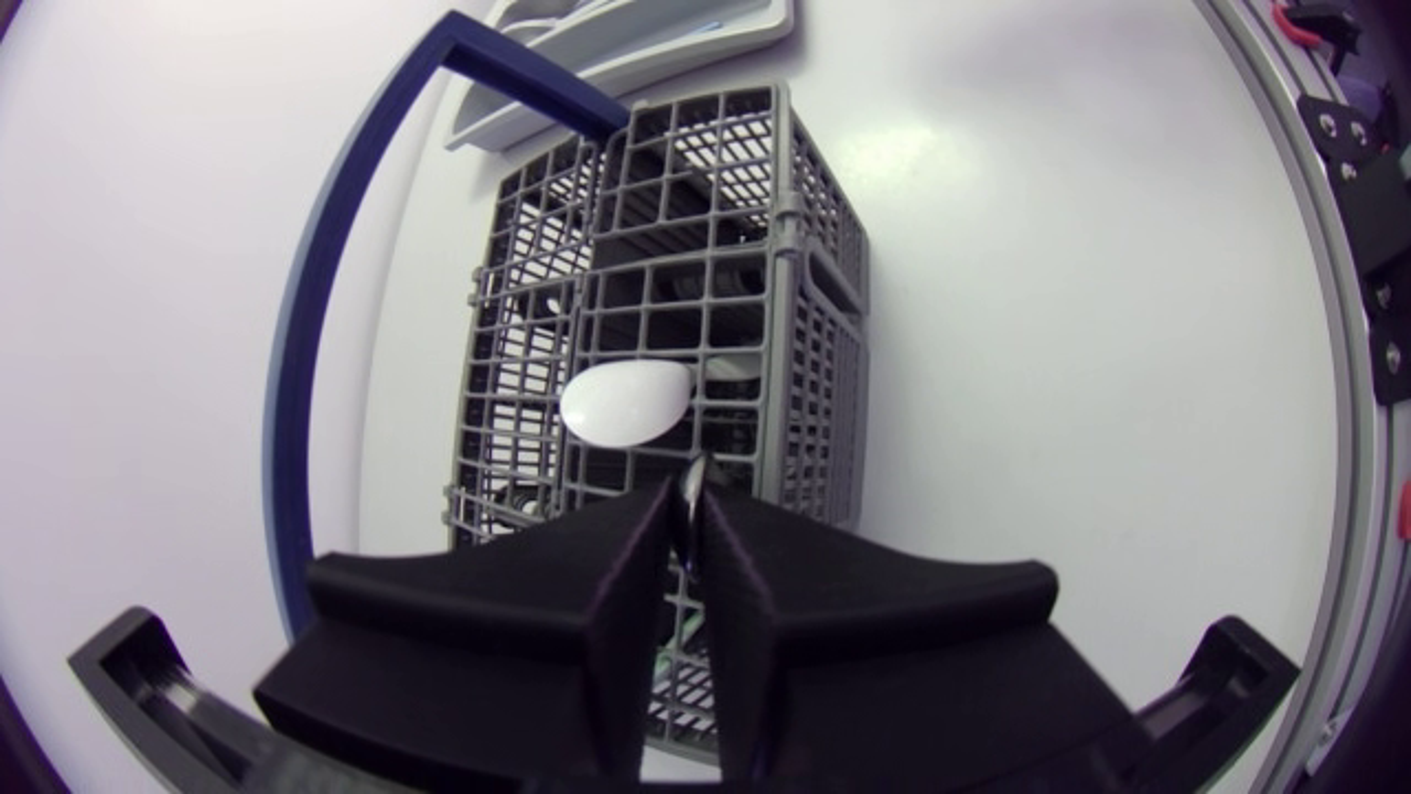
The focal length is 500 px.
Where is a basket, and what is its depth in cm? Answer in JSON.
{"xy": [677, 252], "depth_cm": 16.1}
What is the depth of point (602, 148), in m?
0.180
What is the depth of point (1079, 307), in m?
0.176
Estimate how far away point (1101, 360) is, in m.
0.167
